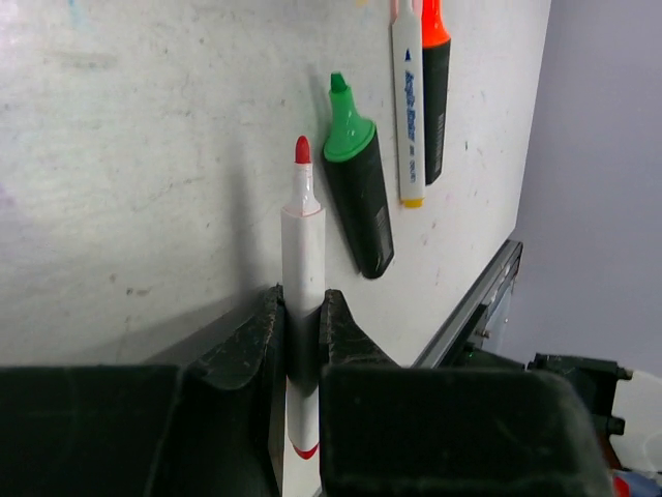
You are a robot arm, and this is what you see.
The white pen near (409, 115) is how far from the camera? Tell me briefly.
19.7 cm or so.
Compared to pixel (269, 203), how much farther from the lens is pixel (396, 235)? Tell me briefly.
It's 9.3 cm deeper.
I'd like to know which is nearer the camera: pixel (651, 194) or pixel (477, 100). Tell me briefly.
Pixel (477, 100) is nearer.
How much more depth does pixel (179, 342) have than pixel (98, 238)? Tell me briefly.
I'd say 2.6 cm.
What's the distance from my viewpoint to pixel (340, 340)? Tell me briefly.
Somewhere near 9.4 cm.
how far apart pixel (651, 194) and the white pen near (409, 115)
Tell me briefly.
Roughly 48.5 cm.
